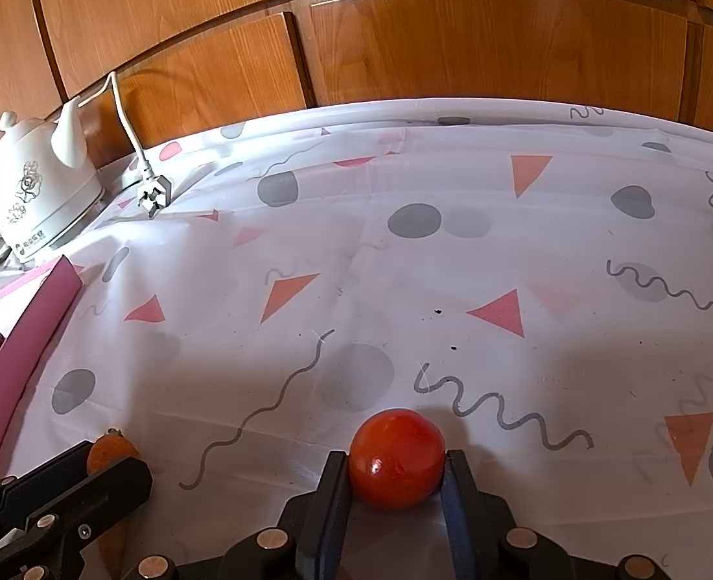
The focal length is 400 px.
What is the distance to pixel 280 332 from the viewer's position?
17.6 centimetres

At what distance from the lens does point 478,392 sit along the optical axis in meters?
0.133

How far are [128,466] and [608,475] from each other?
6.33 inches

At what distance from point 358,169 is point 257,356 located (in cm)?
13.7

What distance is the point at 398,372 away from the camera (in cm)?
14.8

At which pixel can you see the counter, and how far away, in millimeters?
(533, 240), 198 millimeters

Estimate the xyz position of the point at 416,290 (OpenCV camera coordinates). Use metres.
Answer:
(0.027, 0.000, 0.182)

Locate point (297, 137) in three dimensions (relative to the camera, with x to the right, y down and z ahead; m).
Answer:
(-0.059, -0.151, 0.372)

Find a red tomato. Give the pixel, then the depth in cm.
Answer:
(398,458), 10.1 cm

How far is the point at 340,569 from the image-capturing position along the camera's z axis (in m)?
0.093

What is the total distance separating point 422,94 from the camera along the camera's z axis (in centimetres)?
35.4

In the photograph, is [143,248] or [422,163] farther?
[143,248]

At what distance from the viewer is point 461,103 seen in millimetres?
333

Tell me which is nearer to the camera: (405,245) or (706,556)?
(706,556)

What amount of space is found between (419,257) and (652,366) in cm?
12.3

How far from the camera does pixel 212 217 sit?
270 millimetres

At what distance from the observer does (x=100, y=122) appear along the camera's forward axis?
1.445ft

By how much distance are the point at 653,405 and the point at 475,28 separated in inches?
13.40
